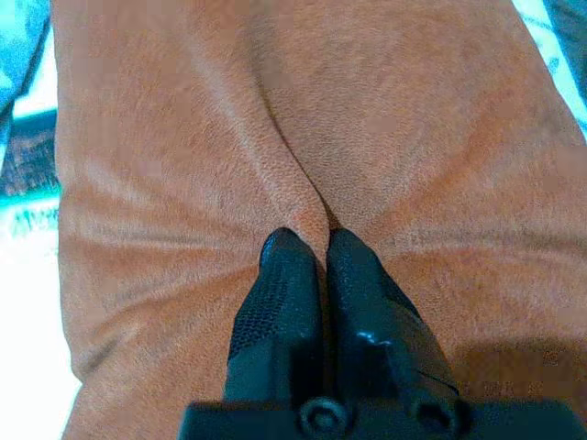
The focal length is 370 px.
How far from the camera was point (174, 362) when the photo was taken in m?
0.10

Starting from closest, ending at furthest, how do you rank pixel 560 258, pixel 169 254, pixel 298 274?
1. pixel 298 274
2. pixel 560 258
3. pixel 169 254

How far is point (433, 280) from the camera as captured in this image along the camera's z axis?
0.09 meters

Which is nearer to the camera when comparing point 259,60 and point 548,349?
point 548,349

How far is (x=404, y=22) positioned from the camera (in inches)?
4.35

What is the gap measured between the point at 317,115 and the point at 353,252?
0.05 meters

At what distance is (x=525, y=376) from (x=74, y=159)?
152 mm

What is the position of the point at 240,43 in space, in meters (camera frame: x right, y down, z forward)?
(-0.016, -0.051, 0.109)

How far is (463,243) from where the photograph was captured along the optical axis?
0.10 metres

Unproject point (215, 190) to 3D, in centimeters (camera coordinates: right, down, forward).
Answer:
(-2.4, -0.8, 11.0)

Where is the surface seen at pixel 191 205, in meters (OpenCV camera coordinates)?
(-0.032, -0.004, 0.113)

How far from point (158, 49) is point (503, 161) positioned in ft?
0.36

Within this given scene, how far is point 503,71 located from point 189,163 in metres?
0.10

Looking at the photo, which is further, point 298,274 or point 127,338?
point 127,338

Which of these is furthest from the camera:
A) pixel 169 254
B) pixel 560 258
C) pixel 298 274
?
pixel 169 254

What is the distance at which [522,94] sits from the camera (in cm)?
10.9

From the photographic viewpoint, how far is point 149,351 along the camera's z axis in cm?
10.5

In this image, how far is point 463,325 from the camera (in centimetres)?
8.9

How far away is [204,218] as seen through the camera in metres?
0.11

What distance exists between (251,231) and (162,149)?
0.04 metres

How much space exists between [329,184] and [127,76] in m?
0.08

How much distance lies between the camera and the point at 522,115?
10.7 cm
